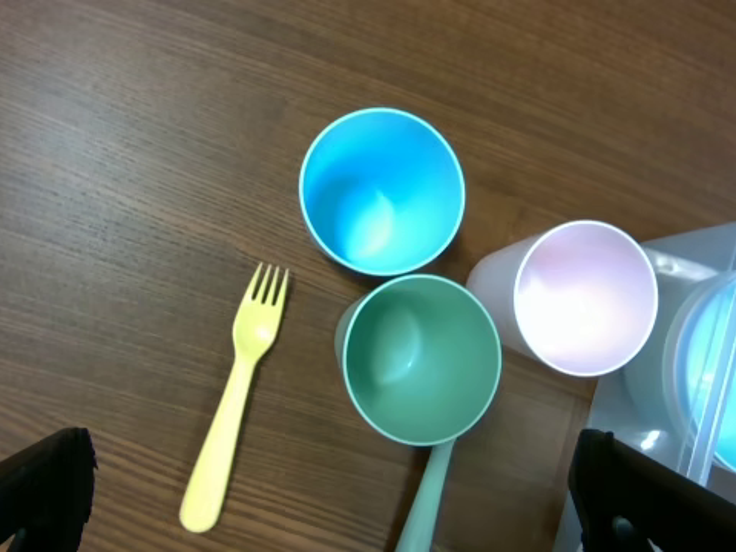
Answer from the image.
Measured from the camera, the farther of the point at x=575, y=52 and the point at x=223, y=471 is the point at x=575, y=52.
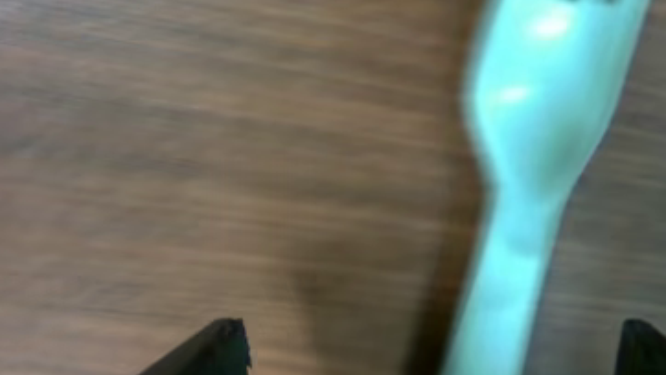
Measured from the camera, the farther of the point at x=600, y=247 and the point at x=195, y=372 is the point at x=600, y=247.
